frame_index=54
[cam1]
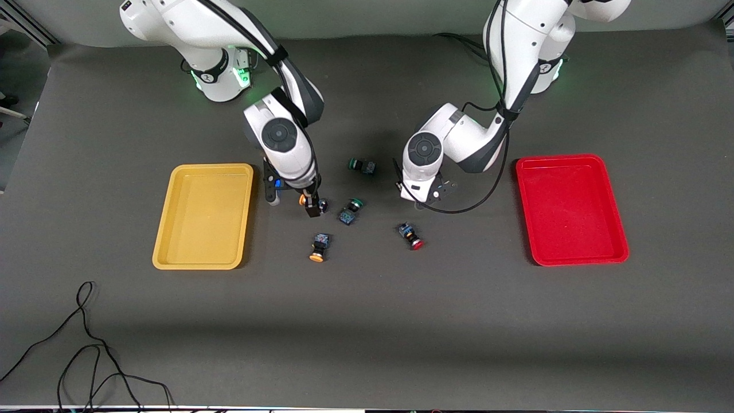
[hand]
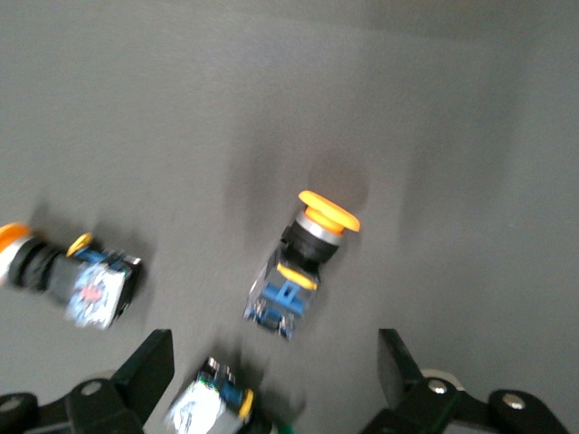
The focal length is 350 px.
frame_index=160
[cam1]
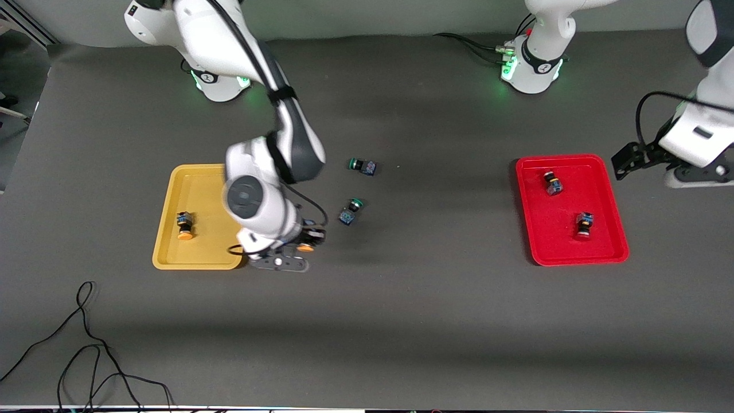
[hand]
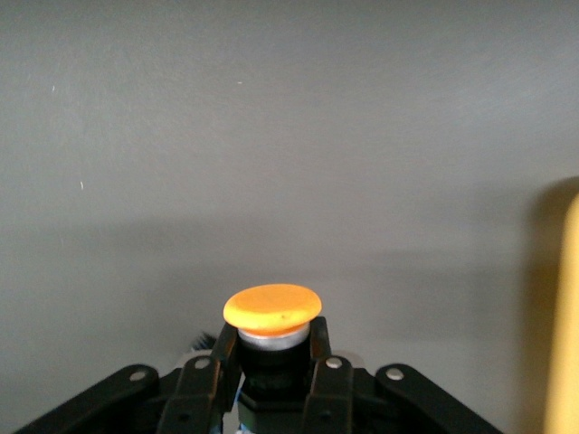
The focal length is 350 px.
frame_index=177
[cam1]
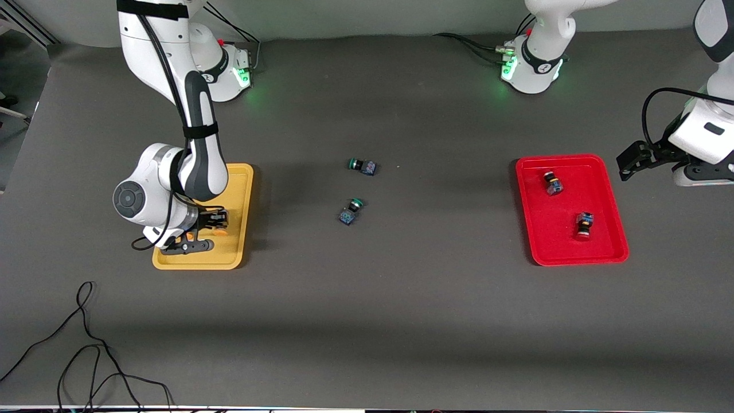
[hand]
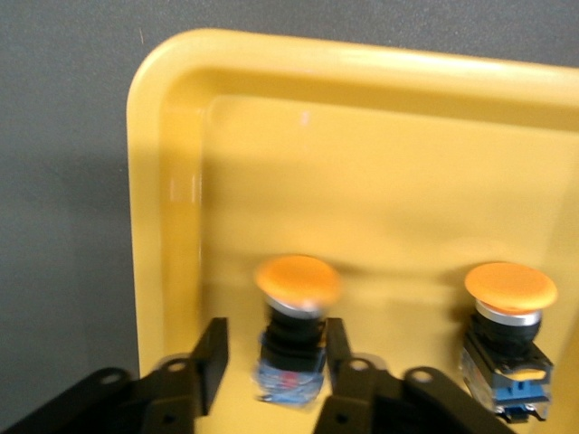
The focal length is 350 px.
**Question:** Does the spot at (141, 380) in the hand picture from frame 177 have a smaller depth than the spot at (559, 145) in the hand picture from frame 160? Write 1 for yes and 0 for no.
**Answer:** 1

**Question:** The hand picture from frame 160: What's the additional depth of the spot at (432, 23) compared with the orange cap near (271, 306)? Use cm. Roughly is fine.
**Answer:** 12cm.

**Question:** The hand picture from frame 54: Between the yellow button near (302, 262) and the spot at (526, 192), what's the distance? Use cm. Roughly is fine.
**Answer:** 15cm.

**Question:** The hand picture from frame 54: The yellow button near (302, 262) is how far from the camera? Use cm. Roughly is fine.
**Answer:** 19cm.

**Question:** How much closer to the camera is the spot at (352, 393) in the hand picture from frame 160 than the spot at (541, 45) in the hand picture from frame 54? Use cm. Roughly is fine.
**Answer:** 11cm.

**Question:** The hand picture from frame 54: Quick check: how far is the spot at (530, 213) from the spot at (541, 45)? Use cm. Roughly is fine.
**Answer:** 10cm.

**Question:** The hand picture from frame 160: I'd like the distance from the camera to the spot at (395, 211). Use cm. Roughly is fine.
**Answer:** 29cm.

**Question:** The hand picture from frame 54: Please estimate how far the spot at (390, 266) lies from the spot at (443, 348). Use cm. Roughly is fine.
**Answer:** 7cm.

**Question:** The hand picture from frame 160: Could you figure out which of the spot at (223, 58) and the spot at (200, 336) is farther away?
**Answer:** The spot at (200, 336).

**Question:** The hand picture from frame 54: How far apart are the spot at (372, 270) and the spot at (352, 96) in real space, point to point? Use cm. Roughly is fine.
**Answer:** 11cm.

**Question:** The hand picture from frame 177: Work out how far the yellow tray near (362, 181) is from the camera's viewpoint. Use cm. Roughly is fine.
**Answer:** 18cm.

